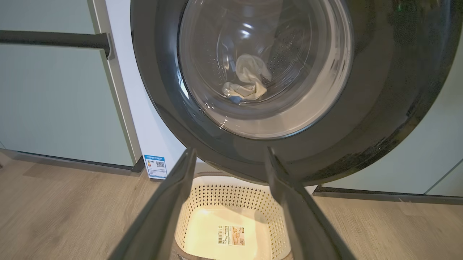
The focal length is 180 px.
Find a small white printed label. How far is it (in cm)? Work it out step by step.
Location: (230, 235)
Edge pixels: (217, 234), (244, 236)
Span in the image = sqrt((244 - 217)**2 + (236 - 234)**2) = 27 px
True span ~ 7.7 cm
Depth = focal length * true span / span in the image = 180 * 7.7 / 27 = 51.3 cm
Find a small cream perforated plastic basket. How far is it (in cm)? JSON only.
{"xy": [232, 202], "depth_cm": 57.1}
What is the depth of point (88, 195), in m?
0.598
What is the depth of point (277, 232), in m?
0.476
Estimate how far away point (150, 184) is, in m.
0.651
